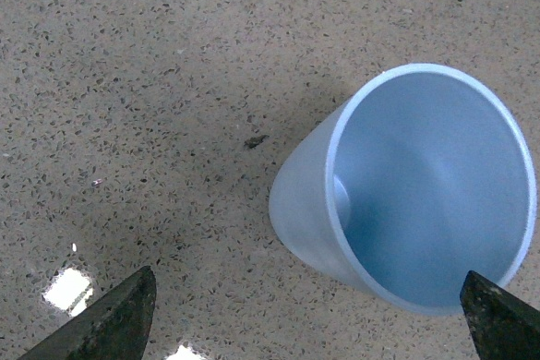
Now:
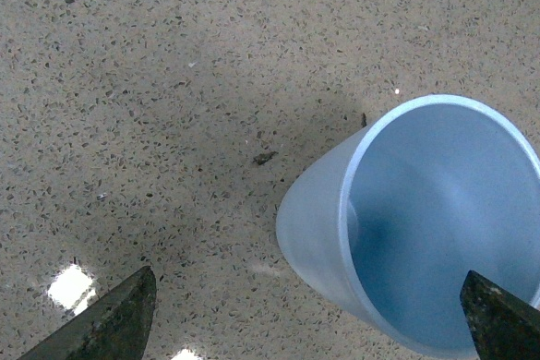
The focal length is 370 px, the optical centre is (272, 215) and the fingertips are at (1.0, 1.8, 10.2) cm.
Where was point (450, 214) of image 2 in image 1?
[436, 186]
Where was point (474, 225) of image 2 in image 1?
[459, 196]
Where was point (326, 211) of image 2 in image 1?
[312, 181]
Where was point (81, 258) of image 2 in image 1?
[78, 243]
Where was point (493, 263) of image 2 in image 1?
[477, 231]
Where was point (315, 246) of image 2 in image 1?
[306, 221]
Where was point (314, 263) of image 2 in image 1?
[306, 238]
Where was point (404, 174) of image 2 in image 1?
[389, 148]
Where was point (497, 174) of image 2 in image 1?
[479, 145]
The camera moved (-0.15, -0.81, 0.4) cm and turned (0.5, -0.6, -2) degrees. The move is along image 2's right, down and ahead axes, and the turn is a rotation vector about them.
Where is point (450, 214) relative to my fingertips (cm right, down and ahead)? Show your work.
Match in image 1: (436, 186)
Lens distortion: small
With the camera's turn undone = (436, 186) rotated by (-0.5, 0.6, 2) degrees = (441, 195)
Shift in y = 195 − 214 = -19 px
Pixels from centre = 195 − 215 = -20 px
Depth = (focal length × move down − pixels from centre × move ahead) / shift = (370 × (-0.81) − (-20) × 0.4) / (-19) = (-299.7 − (-8)) / (-19) = -291.7 / (-19) = 15.4 cm
Right of the camera = (x − centre x) × depth / focal length = (450 − 272) × 15.4 / 370 = 7.4 cm
Down from the camera = (y − centre y) × depth / focal length = (214 − 215) × 15.4 / 370 = 0.0 cm
Offset = (right, down, depth) − fingertips = (7.4, 0.0, 15.4) − (1.0, 1.8, 10.2) = (6.4, -1.8, 5.2) cm
Between the fingers? no
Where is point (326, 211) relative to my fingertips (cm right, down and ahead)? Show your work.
Match in image 1: (312, 181)
Lens distortion: small
With the camera's turn undone = (312, 181) rotated by (-0.5, 0.6, 2) degrees = (317, 186)
Shift in y = 186 − 211 = -25 px
Pixels from centre = 186 − 215 = -29 px
Depth = (focal length × move down − pixels from centre × move ahead) / shift = (370 × (-0.81) − (-29) × 0.4) / (-25) = (-299.7 − (-11.6)) / (-25) = -288.1 / (-25) = 11.5 cm
Right of the camera = (x − centre x) × depth / focal length = (326 − 272) × 11.5 / 370 = 1.7 cm
Down from the camera = (y − centre y) × depth / focal length = (211 − 215) × 11.5 / 370 = -0.1 cm
Offset = (right, down, depth) − fingertips = (1.7, -0.1, 11.5) − (1.0, 1.8, 10.2) = (0.7, -1.9, 1.3) cm
Between the fingers? no
